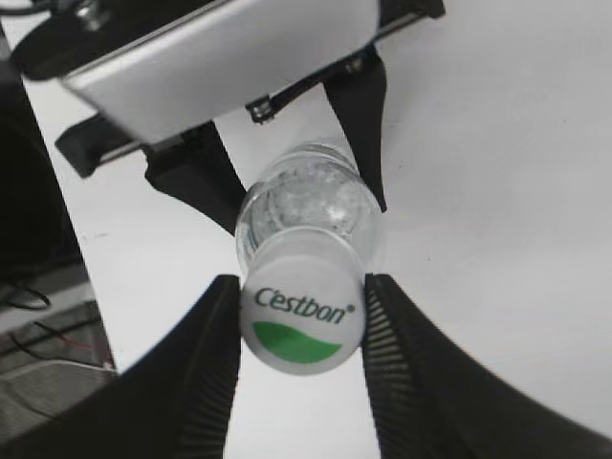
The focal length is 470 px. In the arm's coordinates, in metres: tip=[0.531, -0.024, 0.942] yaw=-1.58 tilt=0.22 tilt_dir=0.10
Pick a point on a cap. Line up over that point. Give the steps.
Cap: pixel (304, 316)
Spot straight below the gripper: (304, 310)
Gap right in the image ≈ 0.001 m
Gap up in the image ≈ 0.003 m
Image right, in the arm's axes = (cos(yaw), sin(yaw)) = (cos(-1.58), sin(-1.58)) = (-0.009, -1.000)
Image up, in the arm's axes = (-sin(yaw), cos(yaw)) = (1.000, -0.009)
Move = gap right × image right + gap up × image up = 0.001 × (-0.009, -1.000) + 0.003 × (1.000, -0.009) = (0.003, -0.001) m
Target = tip + move = (0.531, -0.024) + (0.003, -0.001) = (0.534, -0.025) m
Distance to move = √(0.003² + (-0.001)²) = 0.003 m
Lined up before the move (within 0.02 m)? 0.003 < 0.02, so yes
